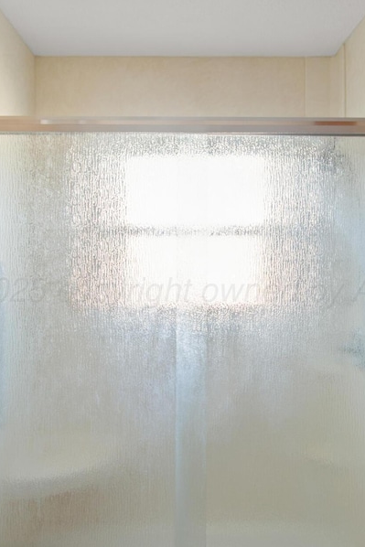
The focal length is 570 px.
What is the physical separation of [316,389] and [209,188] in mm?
781

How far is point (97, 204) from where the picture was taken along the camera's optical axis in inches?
76.3

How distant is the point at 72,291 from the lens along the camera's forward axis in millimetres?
1941

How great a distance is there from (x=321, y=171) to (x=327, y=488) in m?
1.09

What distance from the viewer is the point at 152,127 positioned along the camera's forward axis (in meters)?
1.92

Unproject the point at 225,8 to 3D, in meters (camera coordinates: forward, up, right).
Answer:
(2.21, 1.00, 0.16)

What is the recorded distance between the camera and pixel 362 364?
77.4 inches

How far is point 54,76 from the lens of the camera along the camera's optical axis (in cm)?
281

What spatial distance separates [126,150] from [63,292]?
1.71 feet

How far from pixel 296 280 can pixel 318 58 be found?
4.45ft

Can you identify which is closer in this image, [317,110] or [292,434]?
[292,434]

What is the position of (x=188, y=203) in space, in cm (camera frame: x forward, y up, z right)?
(194, 24, 2)

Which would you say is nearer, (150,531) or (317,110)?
(150,531)

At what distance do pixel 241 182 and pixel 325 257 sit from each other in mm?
381

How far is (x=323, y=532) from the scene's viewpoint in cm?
196

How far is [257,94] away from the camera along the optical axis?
280cm

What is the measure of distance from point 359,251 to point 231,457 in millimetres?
837

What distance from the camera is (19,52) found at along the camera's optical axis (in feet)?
8.32

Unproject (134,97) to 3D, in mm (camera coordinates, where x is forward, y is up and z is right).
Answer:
(2797, 848, -230)

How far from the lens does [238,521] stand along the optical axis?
196cm
